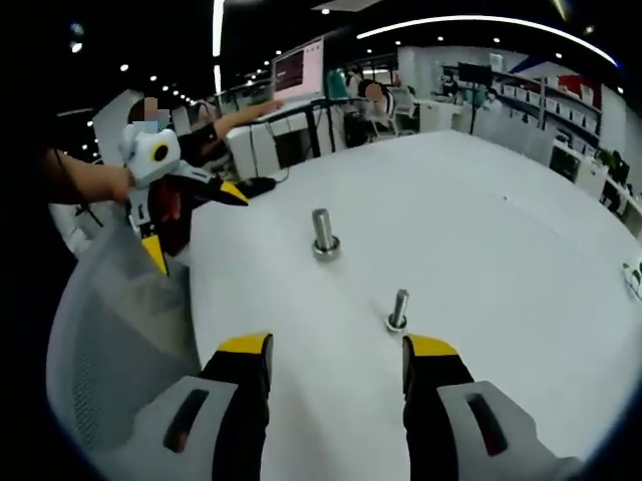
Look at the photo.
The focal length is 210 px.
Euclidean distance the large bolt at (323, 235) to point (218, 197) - 165 millimetres.
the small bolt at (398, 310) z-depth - 165 millimetres.
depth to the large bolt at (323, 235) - 259 millimetres.
